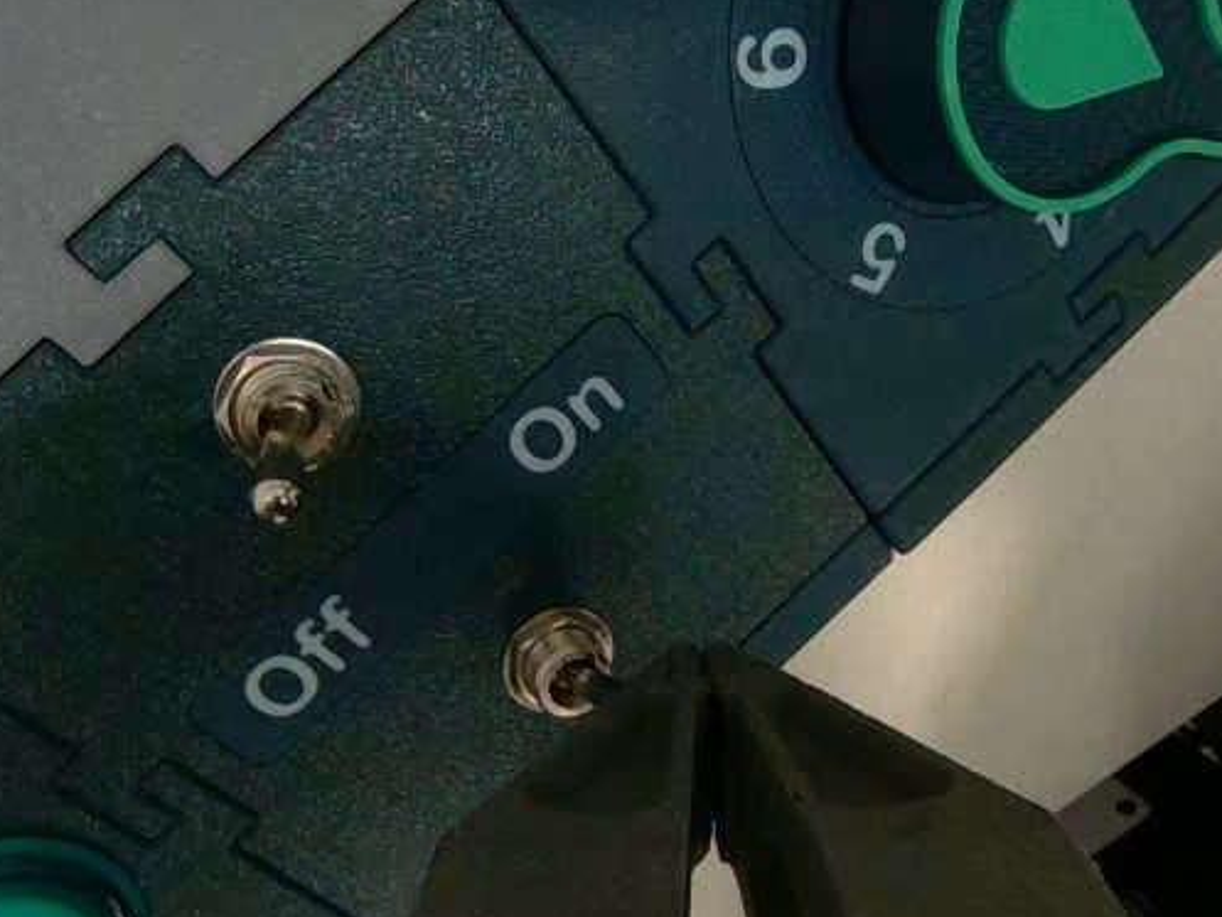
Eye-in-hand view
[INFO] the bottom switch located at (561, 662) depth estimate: 15.4 cm
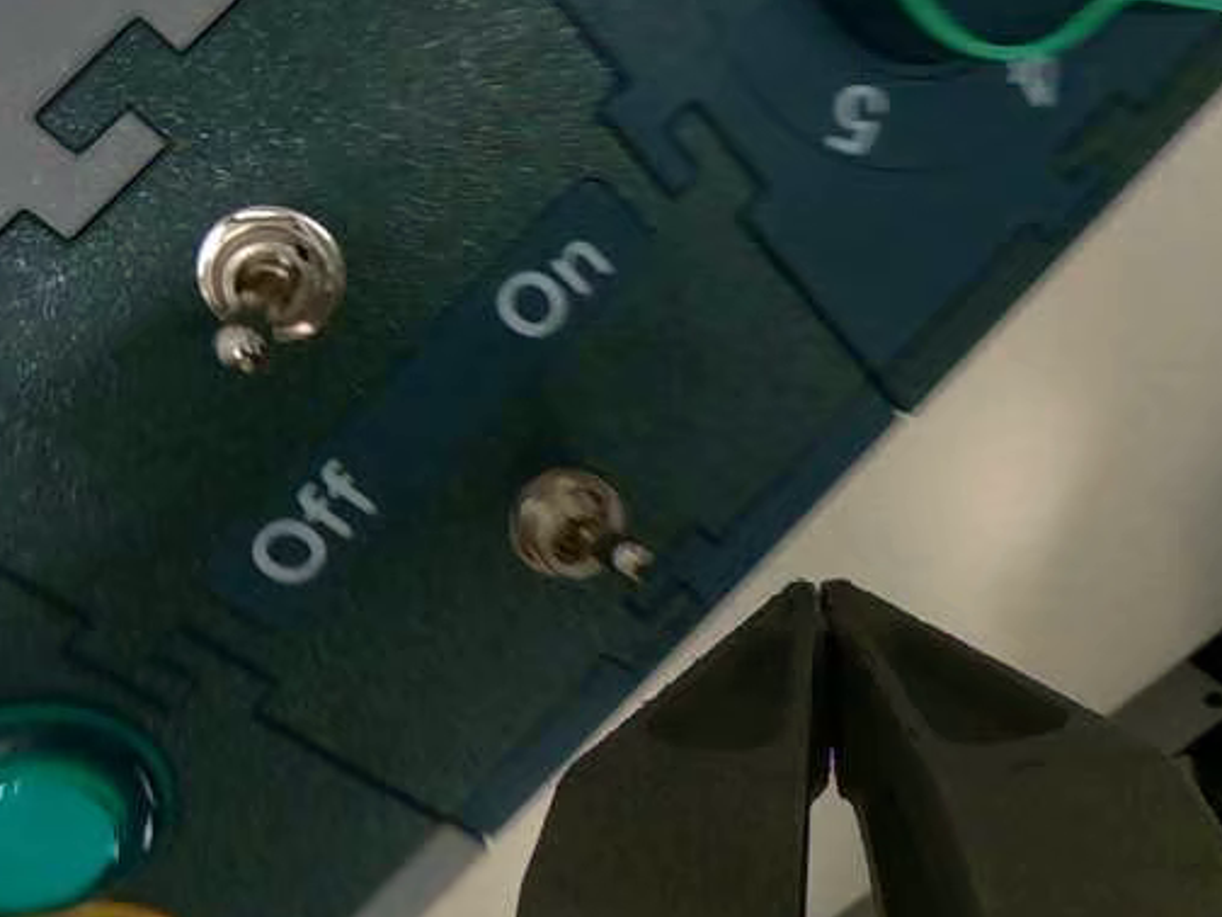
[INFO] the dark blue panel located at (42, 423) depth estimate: 12.7 cm
